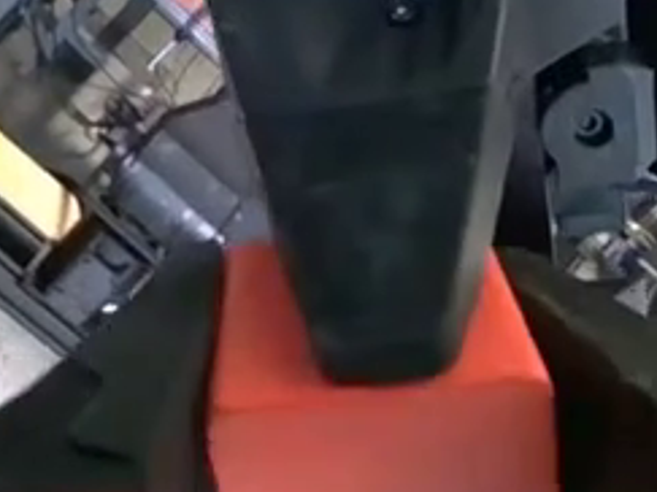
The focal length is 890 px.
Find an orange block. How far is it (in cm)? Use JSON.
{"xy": [385, 482], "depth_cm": 8.1}
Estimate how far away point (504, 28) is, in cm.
10.8
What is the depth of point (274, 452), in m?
0.08
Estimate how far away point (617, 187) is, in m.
0.17
